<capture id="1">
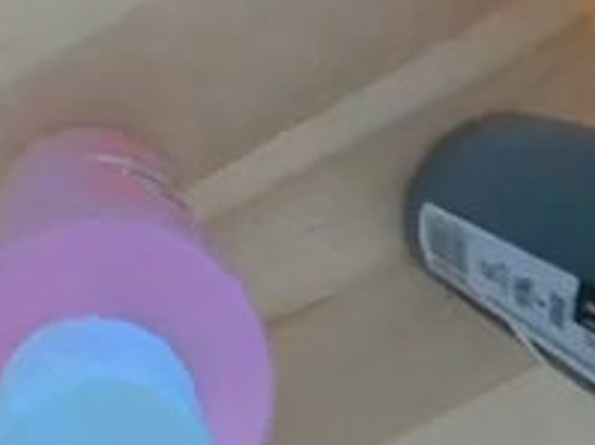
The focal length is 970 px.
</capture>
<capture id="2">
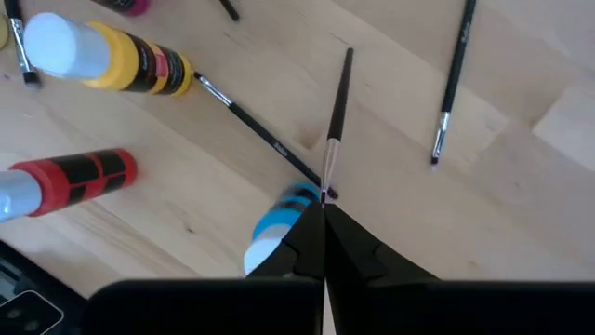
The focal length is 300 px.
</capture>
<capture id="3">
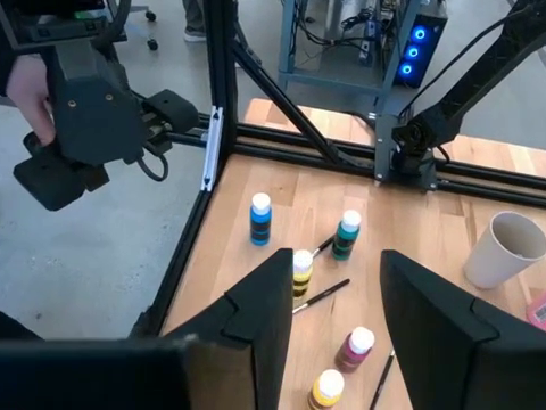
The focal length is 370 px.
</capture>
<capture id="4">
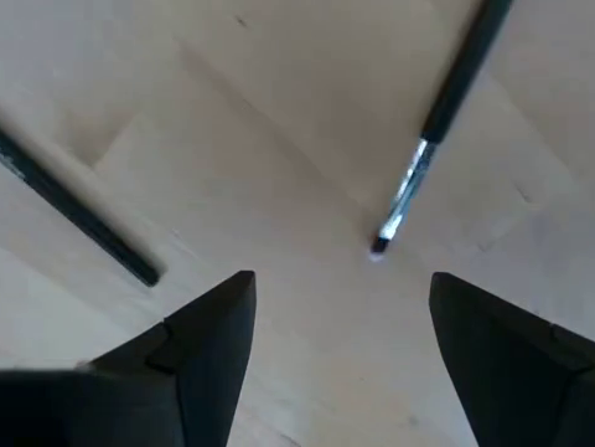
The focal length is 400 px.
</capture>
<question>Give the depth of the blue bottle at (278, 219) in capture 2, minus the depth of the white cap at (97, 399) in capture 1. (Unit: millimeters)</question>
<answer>59</answer>
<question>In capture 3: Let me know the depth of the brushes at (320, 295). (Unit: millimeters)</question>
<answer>566</answer>
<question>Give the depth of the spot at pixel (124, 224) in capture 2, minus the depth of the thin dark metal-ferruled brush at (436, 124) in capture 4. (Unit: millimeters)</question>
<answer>155</answer>
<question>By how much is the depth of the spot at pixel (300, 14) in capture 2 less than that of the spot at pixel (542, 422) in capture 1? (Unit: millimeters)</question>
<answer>88</answer>
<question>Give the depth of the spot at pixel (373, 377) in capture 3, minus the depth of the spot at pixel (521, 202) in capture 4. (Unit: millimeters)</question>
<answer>386</answer>
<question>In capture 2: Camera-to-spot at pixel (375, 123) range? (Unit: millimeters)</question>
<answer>214</answer>
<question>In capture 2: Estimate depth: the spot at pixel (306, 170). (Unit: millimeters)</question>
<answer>224</answer>
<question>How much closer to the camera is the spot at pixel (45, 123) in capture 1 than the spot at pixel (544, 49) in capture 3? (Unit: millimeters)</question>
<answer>2688</answer>
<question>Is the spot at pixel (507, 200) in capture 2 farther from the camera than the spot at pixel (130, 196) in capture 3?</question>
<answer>no</answer>
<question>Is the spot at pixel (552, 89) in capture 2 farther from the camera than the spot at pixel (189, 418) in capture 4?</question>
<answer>yes</answer>
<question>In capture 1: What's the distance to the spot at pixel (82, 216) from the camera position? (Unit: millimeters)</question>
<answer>127</answer>
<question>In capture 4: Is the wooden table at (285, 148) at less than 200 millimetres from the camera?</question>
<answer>yes</answer>
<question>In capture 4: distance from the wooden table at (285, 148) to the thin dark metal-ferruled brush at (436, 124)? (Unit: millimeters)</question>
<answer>40</answer>
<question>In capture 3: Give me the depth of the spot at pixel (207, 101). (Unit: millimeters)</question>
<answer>2200</answer>
